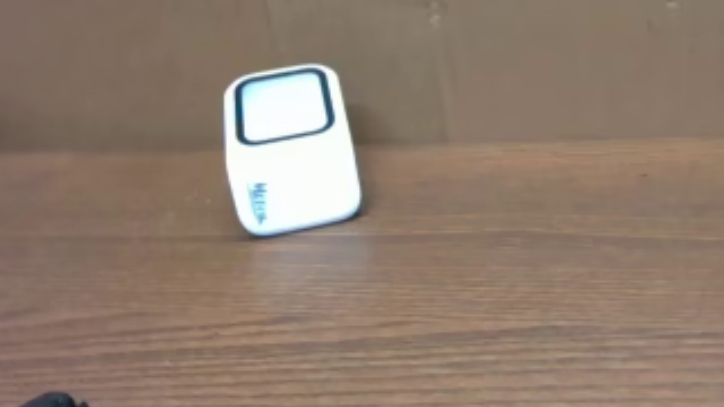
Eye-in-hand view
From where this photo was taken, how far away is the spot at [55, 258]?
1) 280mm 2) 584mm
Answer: 2
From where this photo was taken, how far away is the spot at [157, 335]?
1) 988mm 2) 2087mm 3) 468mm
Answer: 3
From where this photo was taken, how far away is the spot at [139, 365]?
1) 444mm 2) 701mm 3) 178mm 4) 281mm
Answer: 1
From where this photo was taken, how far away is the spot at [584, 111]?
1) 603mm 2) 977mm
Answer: 1
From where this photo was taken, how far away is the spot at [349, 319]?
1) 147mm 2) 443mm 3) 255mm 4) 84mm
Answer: 2
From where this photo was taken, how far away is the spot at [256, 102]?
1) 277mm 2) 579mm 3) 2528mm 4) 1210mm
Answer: 2
